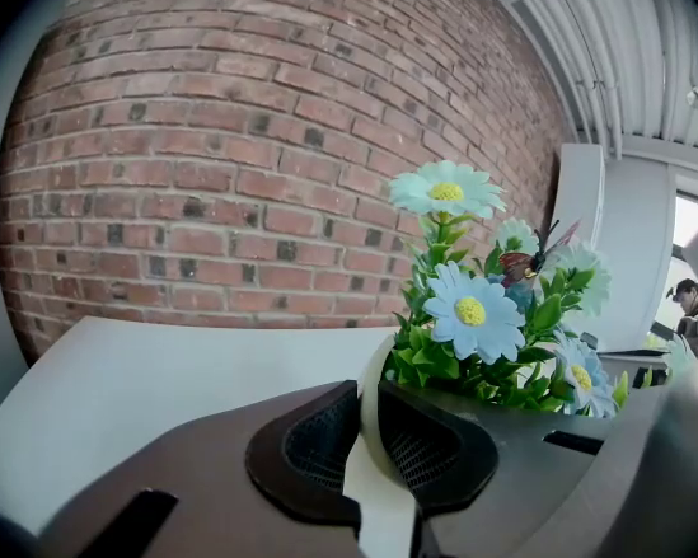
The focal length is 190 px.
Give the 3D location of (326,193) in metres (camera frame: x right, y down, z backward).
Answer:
(-0.048, -0.176, -0.380)

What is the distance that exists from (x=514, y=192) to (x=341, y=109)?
0.781 meters

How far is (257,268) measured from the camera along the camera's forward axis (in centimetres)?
37.5

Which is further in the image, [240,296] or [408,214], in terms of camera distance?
[408,214]

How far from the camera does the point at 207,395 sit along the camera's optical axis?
20.8cm

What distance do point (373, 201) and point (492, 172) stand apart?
519mm

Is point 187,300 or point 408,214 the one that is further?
point 408,214

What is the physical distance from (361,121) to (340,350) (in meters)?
0.494

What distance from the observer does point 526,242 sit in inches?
4.10

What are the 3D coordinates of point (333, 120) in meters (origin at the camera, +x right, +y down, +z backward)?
(-0.035, -0.325, -0.333)

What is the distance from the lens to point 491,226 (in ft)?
2.047

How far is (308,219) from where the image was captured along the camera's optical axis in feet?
1.261

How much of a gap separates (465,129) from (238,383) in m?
0.835

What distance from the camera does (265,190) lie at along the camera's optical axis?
1.096 ft

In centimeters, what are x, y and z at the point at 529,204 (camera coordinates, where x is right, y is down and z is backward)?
(89.7, -39.2, -70.8)

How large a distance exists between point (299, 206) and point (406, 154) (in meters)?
0.288

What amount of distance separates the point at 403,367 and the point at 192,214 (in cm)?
41.2

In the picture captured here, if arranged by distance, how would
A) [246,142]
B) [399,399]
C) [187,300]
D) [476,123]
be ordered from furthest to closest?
[476,123], [187,300], [246,142], [399,399]

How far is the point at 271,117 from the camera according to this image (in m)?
0.291

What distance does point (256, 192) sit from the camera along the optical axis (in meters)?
0.330

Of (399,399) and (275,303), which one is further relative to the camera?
(275,303)

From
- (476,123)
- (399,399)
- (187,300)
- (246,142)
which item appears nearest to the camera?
(399,399)

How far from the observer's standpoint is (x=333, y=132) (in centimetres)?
34.2
